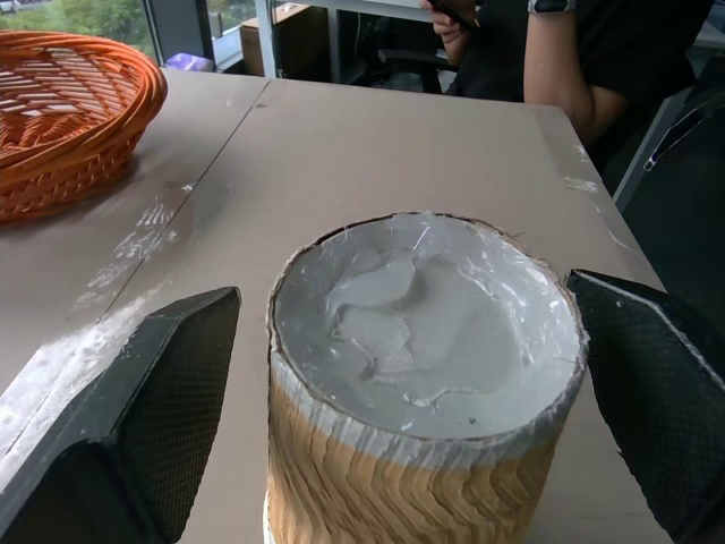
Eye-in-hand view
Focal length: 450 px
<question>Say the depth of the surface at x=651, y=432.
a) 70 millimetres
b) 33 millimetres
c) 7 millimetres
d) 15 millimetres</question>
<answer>a) 70 millimetres</answer>
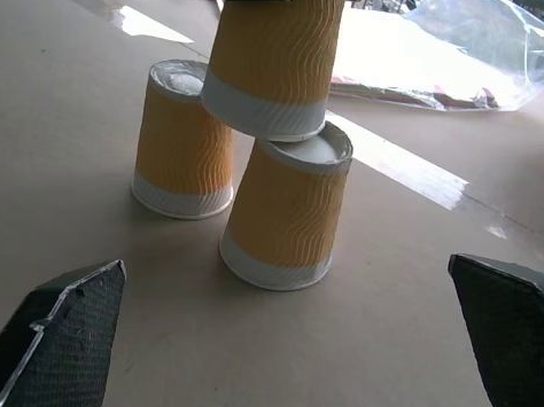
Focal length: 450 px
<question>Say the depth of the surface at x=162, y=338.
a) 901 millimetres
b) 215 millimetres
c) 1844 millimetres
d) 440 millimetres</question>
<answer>b) 215 millimetres</answer>
